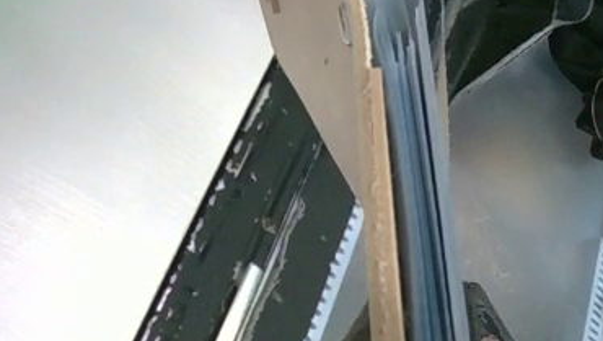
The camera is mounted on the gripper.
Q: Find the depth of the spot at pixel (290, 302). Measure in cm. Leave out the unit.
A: 53.4
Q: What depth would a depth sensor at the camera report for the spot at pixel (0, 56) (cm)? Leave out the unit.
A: 45.4
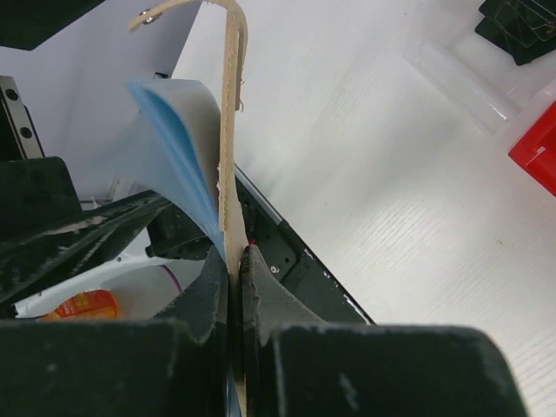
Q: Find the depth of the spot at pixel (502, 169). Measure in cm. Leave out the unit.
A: 32.8
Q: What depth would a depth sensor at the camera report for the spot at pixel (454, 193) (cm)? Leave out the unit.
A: 35.2
